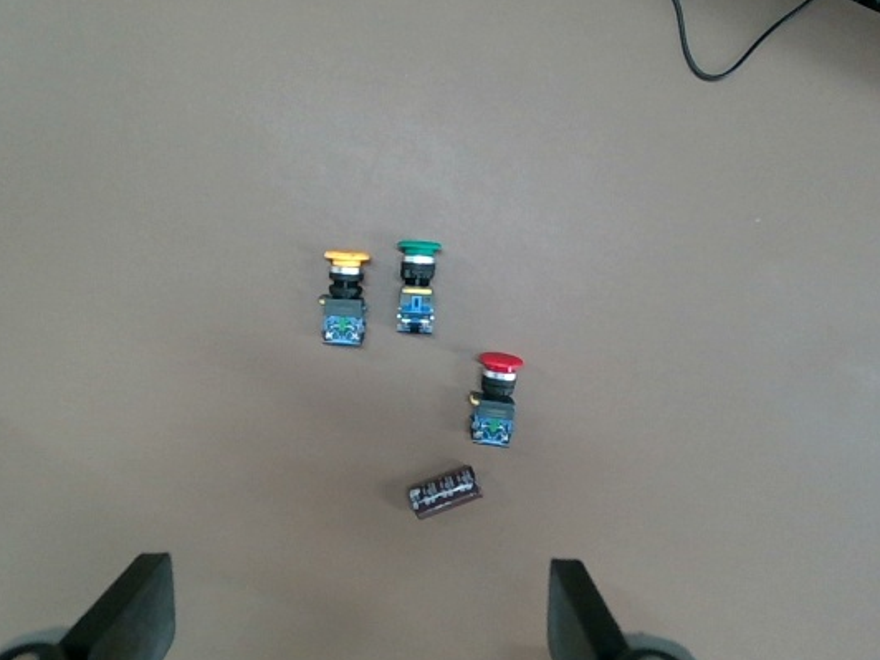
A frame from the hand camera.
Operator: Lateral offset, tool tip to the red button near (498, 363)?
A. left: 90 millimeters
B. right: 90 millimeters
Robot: B
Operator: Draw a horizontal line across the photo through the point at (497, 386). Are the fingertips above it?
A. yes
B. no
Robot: B
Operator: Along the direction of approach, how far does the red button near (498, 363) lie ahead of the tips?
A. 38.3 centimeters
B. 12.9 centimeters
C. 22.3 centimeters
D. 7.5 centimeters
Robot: A
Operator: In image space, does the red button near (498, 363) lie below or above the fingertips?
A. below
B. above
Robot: B
